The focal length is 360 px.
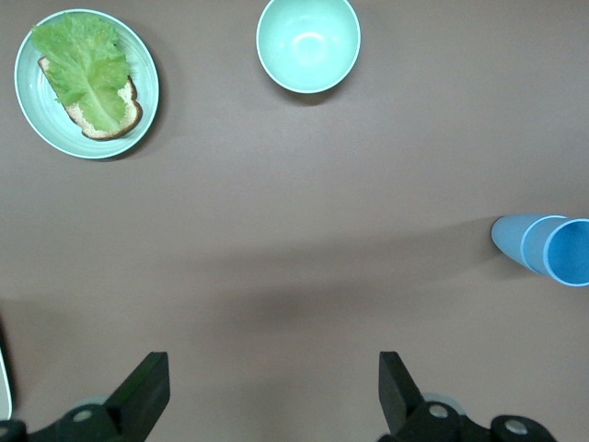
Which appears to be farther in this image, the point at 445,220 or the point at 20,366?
the point at 20,366

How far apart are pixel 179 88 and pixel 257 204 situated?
20.3 cm

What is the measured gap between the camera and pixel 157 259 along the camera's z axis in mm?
558

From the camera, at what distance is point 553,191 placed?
54.2 cm

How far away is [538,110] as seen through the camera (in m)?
0.522

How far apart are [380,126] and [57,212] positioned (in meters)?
0.509

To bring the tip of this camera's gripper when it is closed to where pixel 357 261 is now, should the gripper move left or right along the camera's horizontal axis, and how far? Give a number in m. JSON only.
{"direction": "right", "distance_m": 0.104}

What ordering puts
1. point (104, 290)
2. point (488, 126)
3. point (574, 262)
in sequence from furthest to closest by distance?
point (104, 290)
point (488, 126)
point (574, 262)

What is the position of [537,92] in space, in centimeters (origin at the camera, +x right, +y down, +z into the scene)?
(35.3, -19.4, 51.8)

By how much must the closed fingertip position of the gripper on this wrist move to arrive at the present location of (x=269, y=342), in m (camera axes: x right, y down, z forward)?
(-0.036, 0.129, 0.417)

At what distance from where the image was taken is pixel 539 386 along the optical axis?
0.595 m

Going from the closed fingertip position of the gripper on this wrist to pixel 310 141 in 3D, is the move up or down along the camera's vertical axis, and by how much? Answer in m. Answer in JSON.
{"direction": "up", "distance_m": 0.186}

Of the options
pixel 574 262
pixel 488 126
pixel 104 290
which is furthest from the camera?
pixel 104 290

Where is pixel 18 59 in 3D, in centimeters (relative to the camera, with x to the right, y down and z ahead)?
(-38.6, -22.9, 49.1)

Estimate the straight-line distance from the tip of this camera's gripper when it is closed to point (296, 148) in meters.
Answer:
0.406

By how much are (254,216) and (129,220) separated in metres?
0.194

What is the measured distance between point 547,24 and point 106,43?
615 mm

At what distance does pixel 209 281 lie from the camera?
564mm

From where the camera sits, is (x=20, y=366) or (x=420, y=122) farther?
(x=20, y=366)

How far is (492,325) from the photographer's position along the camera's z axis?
57.7 cm

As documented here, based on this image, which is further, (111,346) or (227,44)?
(111,346)

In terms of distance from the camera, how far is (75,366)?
23.18 inches

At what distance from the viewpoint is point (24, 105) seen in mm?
498

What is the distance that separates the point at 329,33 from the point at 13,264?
0.599 metres

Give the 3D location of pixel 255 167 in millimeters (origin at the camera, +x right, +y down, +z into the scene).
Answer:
(-63, -87, 535)

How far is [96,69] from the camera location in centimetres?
48.2

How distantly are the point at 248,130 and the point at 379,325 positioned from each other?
0.369m
